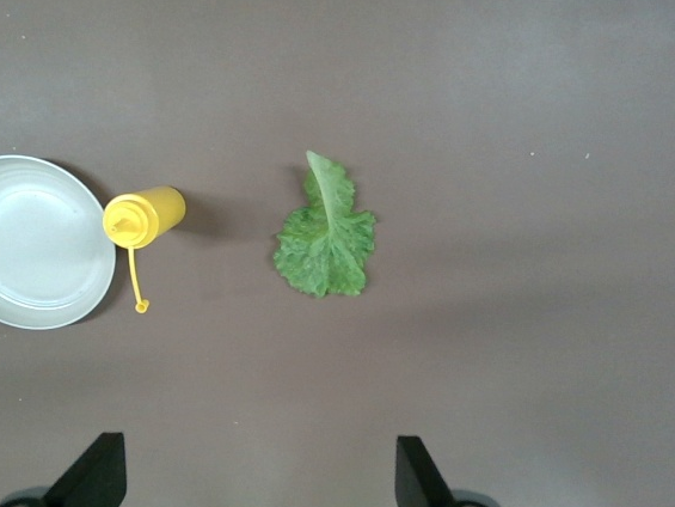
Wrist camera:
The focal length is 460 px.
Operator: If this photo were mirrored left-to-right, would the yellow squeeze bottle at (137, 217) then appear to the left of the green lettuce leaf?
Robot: No.
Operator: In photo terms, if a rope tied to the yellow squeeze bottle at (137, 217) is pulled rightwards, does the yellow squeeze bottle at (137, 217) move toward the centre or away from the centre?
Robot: Toward the centre.
